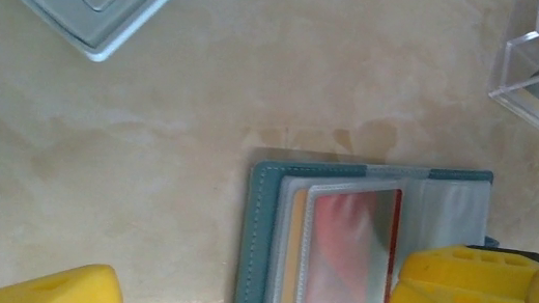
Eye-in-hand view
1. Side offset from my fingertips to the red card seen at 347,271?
0.011 m to the right
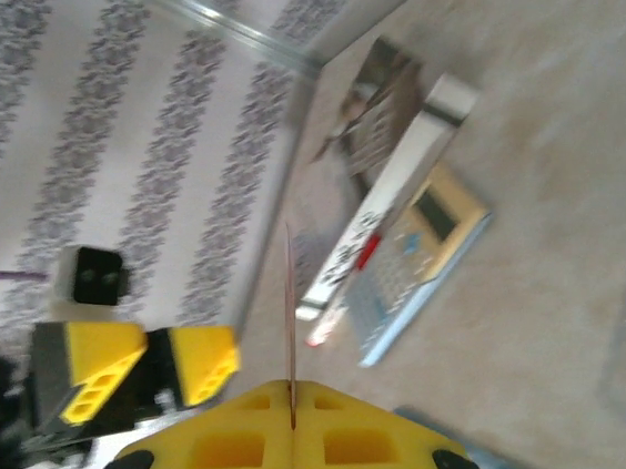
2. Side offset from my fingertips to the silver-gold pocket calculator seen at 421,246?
0.104 m to the right
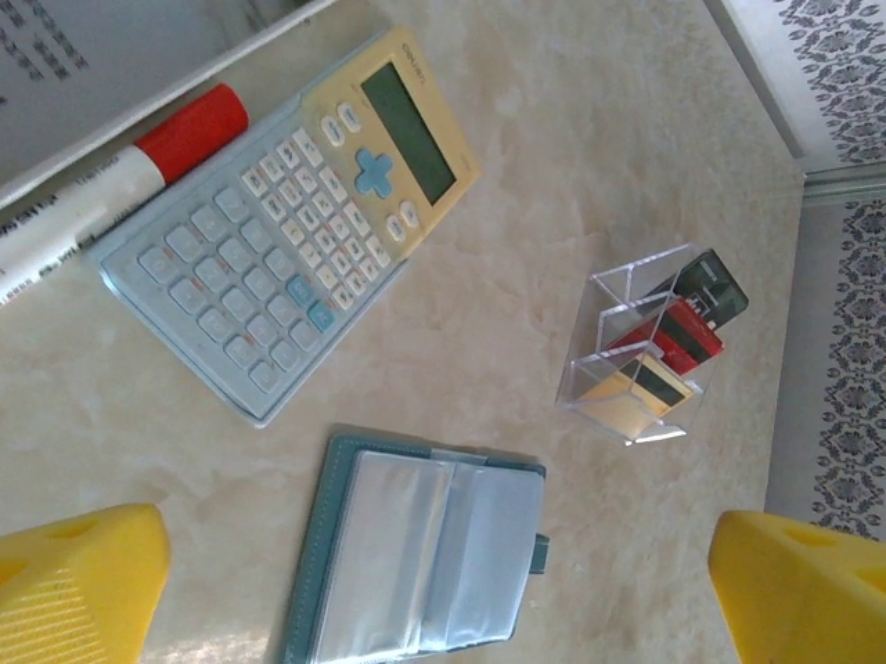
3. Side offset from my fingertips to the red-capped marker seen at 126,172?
0.094 m to the left
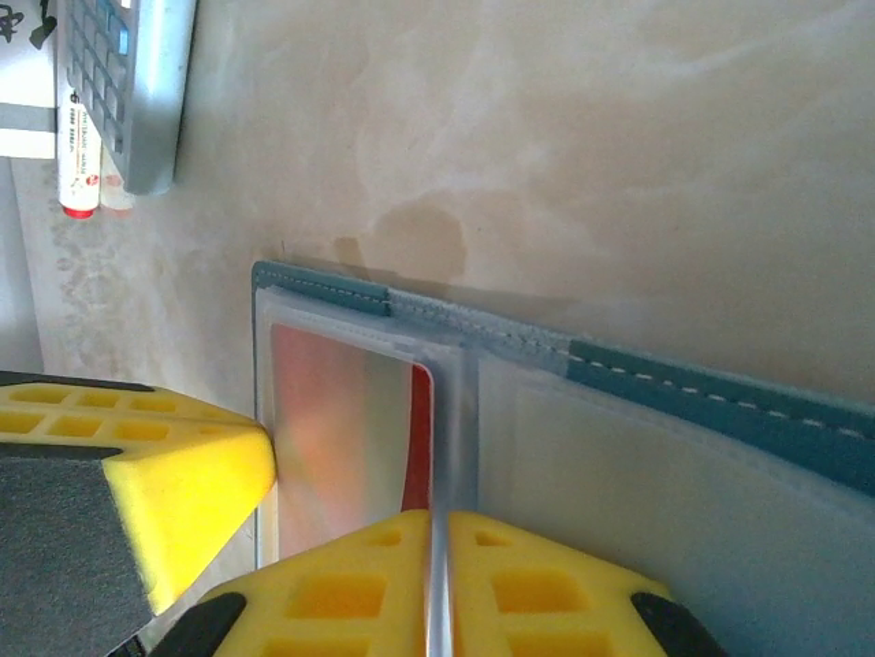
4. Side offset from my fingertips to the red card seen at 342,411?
0.023 m to the left
